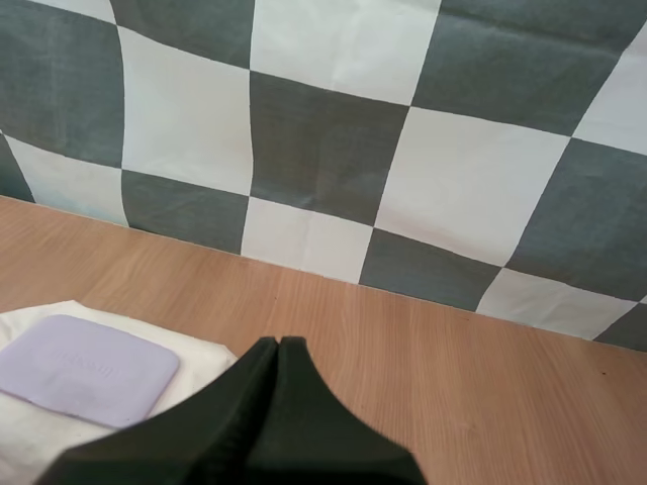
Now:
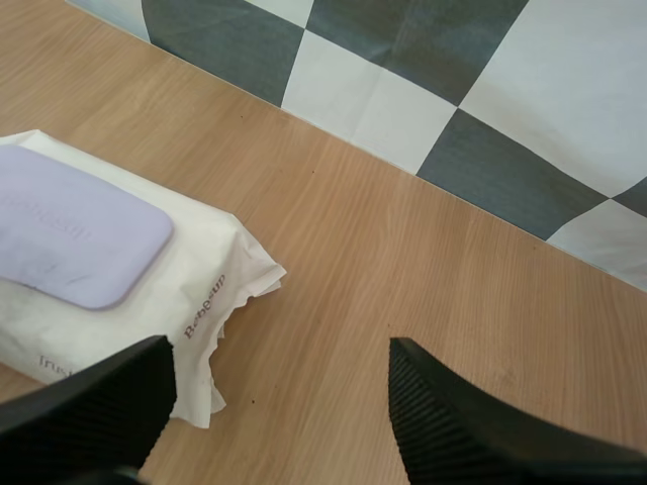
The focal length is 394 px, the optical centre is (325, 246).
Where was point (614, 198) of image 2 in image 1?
[505, 266]
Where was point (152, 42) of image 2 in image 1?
[130, 227]
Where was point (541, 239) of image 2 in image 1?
[471, 311]
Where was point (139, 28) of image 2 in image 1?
[119, 218]
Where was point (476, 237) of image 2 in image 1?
[418, 321]
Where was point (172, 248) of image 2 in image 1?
[178, 370]
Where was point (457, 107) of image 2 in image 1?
[373, 227]
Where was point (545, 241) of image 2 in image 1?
[474, 312]
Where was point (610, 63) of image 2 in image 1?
[458, 181]
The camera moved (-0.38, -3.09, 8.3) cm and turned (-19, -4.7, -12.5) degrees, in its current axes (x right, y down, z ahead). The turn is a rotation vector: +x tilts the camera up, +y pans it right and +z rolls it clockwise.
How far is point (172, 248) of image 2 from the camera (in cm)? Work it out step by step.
In image 1: (178, 370)
Lens distortion: small
With the camera's turn undone = (178, 370) rotated by (19, 4.7, 12.5) degrees = (210, 206)
Disparity in y = 206 - 248 = -42 px
Pixels from centre = 206 - 246 = -40 px
Depth = (focal length · move down - pixels from centre · move ahead) / disparity = (394 · (-3.09) - (-40) · 8.3) / (-42) = (-1217.46 - (-332)) / (-42) = -885.46 / (-42) = 21.1 cm
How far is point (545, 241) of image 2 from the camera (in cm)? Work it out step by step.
In image 1: (474, 312)
Lens distortion: small
With the camera's turn undone = (474, 312) rotated by (19, 4.7, 12.5) degrees = (506, 216)
Disparity in x = 506 - 545 = -39 px
Pixels from centre = 506 - 325 = 181 px
Depth = (focal length · move right - pixels from centre · move ahead) / disparity = (394 · (-0.38) - 181 · 8.3) / (-39) = (-149.72 - 1502.3) / (-39) = -1652.02 / (-39) = 42.4 cm
